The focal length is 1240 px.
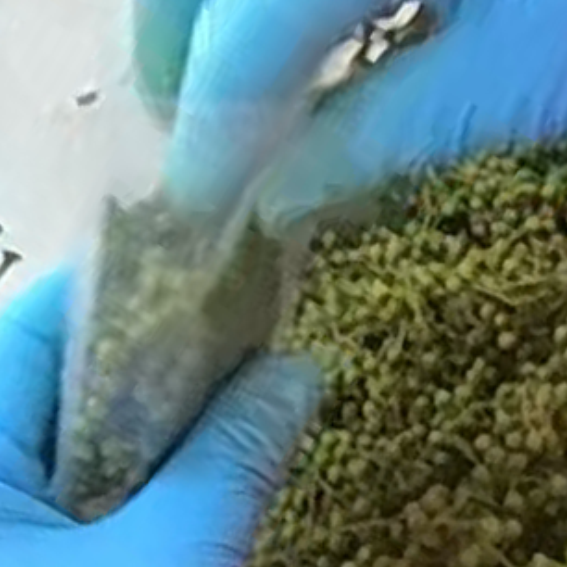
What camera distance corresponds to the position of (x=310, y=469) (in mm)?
360

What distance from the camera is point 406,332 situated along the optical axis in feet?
1.18

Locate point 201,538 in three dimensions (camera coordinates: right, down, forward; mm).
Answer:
(-16, 49, 235)

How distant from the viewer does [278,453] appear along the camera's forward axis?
9.99 inches

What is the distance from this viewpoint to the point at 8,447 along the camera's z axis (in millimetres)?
237

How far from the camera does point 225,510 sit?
0.790 ft

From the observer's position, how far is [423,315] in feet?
1.18

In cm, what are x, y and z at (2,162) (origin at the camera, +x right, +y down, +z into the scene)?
(-9.9, -4.3, 43.9)

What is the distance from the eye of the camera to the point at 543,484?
29.9 centimetres

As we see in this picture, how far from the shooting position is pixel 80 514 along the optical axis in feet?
0.81

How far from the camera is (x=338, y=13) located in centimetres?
18.5

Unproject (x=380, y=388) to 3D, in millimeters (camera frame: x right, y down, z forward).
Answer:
(28, 30, 351)
